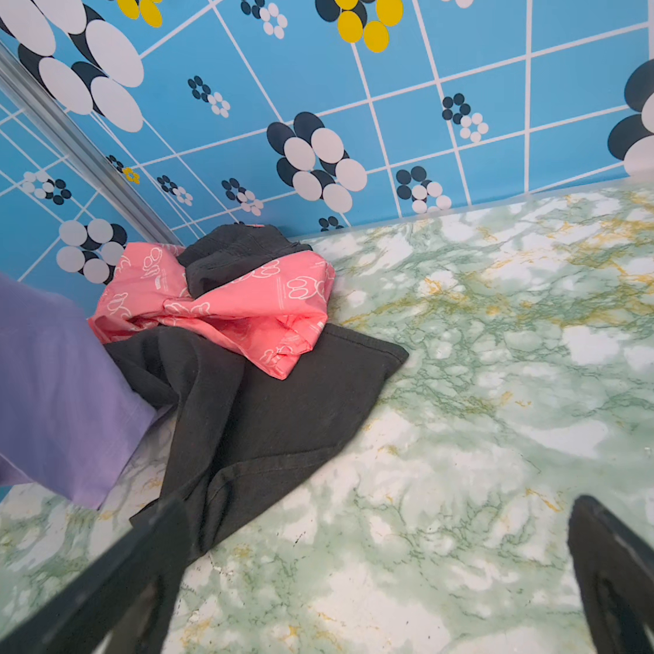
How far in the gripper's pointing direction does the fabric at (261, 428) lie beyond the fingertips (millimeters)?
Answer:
279 millimeters
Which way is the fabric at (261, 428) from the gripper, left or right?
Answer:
Left
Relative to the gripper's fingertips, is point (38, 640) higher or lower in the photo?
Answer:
Lower
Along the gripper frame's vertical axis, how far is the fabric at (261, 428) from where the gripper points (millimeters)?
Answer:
249 millimeters down
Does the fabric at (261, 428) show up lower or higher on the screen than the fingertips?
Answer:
Higher
